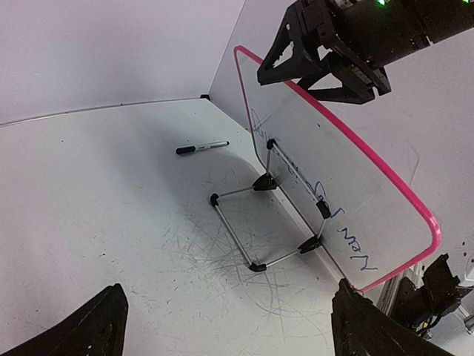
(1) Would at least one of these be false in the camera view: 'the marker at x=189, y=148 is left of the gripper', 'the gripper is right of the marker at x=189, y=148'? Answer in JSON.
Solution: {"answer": "no"}
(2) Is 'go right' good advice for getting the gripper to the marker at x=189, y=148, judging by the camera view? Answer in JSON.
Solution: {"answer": "no"}
